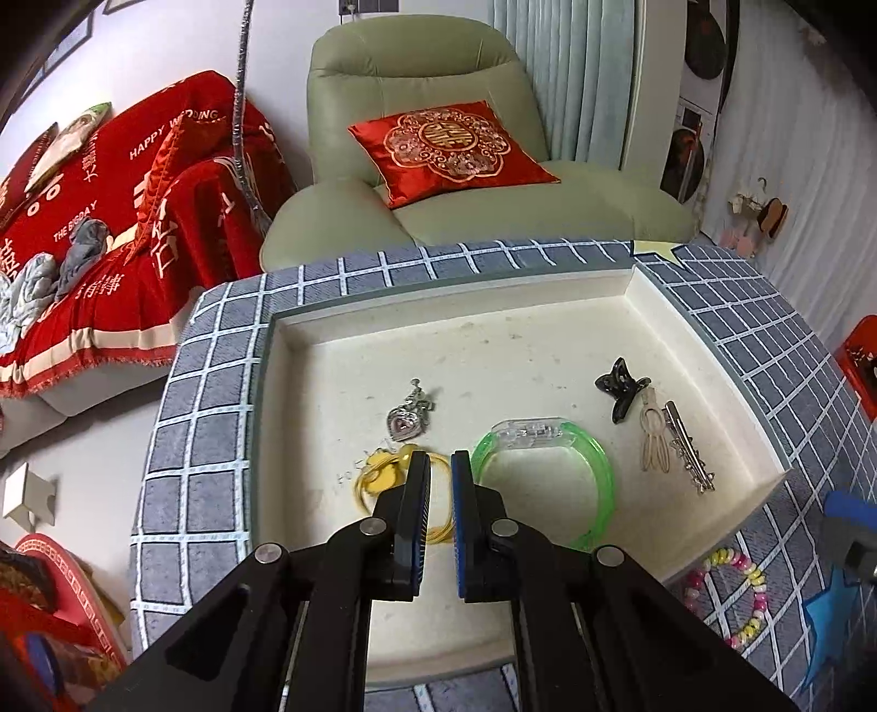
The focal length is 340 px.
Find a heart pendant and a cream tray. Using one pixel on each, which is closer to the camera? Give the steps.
Heart pendant: pixel (407, 419), depth: about 17.9 cm
Cream tray: pixel (653, 307), depth: about 23.7 cm
Depths: 17.9 < 23.7
Closer: heart pendant
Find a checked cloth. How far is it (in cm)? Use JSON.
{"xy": [209, 395], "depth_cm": 19.7}
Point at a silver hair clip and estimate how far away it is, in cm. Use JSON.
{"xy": [688, 452], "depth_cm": 16.1}
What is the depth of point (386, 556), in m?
0.074
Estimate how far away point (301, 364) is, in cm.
21.4
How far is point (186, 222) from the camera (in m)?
0.480
